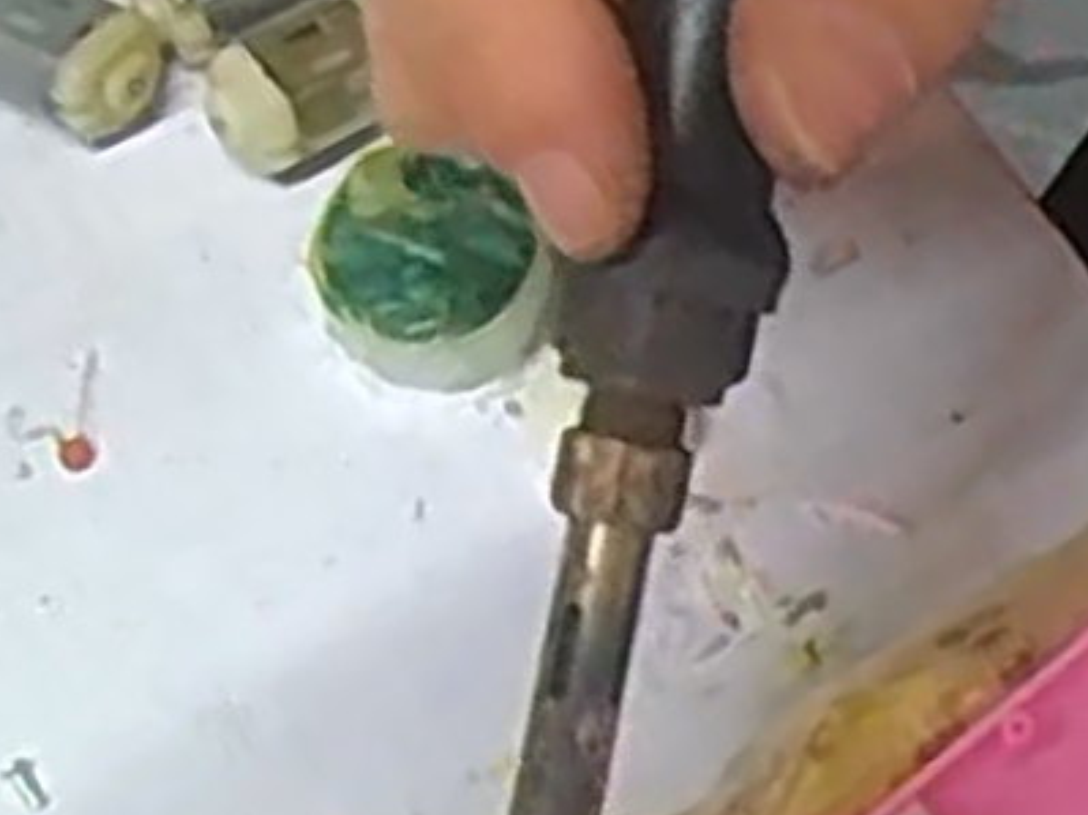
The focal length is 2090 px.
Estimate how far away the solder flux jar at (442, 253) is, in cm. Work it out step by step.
Edge pixels: (428, 154), (428, 392)
Actual size ≈ 3.4 cm
Size in the image = 392 - 154 = 238 px
Distance = focal length · actual size / size in the image = 2090 · 3.4 / 238 = 29.9 cm
